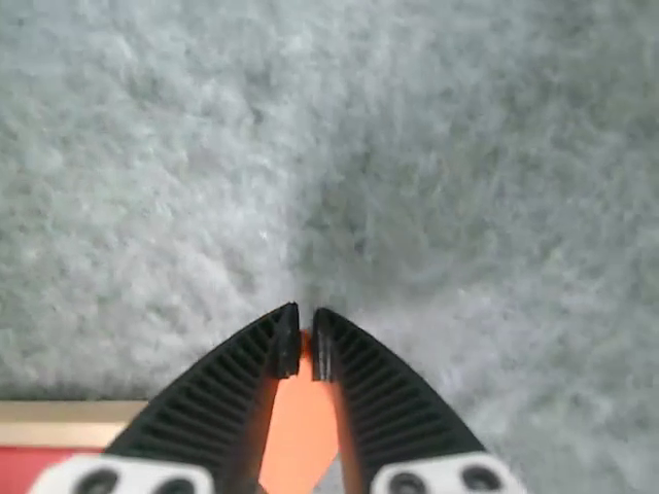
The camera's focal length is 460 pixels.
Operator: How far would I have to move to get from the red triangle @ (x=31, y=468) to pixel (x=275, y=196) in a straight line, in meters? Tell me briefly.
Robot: The red triangle @ (x=31, y=468) and pixel (x=275, y=196) sit about 0.12 meters from each other.
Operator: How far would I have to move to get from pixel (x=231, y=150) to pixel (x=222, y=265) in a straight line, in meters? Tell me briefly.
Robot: Pixel (x=231, y=150) and pixel (x=222, y=265) sit about 0.03 meters from each other.
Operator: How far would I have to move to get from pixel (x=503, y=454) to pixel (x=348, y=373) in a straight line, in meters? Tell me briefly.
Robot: Pixel (x=503, y=454) and pixel (x=348, y=373) sit about 0.08 meters from each other.
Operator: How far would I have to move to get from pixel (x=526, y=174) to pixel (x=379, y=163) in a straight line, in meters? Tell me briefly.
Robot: Pixel (x=526, y=174) and pixel (x=379, y=163) sit about 0.04 meters from each other.
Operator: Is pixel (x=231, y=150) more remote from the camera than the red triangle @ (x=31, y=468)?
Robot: No
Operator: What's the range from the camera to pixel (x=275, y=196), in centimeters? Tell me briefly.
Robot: The estimated depth of pixel (x=275, y=196) from the camera is 12 centimeters.
